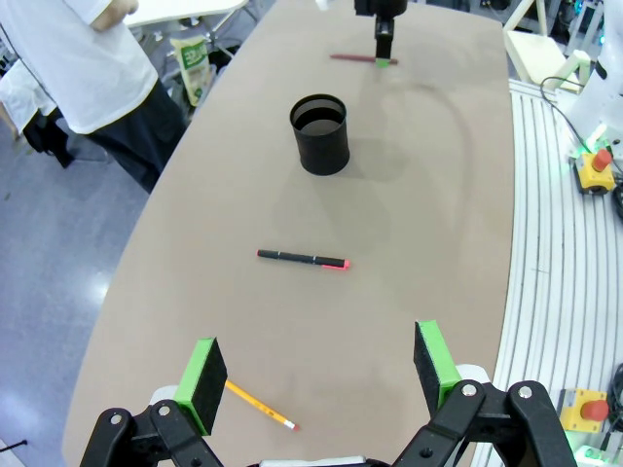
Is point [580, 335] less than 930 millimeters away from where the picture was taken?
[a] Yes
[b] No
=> [a]
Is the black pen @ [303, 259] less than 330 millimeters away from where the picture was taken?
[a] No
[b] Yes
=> [a]
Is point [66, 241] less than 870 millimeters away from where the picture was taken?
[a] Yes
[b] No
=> [b]
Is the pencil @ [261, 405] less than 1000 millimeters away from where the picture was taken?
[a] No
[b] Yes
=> [b]
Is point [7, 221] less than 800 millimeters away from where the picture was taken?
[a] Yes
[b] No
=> [b]
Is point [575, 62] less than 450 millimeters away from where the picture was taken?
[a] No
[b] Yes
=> [a]
